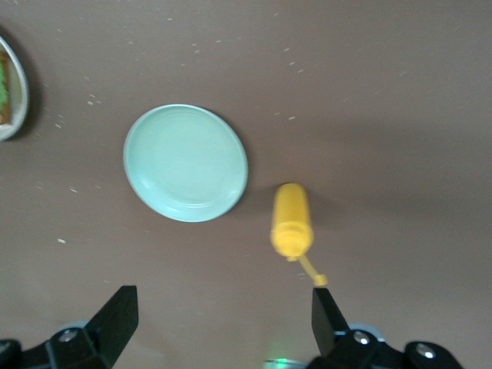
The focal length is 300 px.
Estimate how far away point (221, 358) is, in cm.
68.1
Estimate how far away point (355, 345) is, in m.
0.099
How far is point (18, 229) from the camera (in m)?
0.599
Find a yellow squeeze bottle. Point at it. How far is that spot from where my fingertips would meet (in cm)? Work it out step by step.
Where the fingertips would meet: at (228, 294), depth: about 16.4 cm
Yellow squeeze bottle: at (290, 236), depth: about 36.1 cm
Ahead = object depth - fingertip depth = 36.1 - 16.4 = 19.7 cm
Right of the fingertips: about 6.3 cm
Down from the fingertips: about 0.1 cm
Distance = sqrt(ahead^2 + right^2 + down^2) = sqrt(19.7^2 + 6.3^2 + 0.1^2) = 20.7 cm
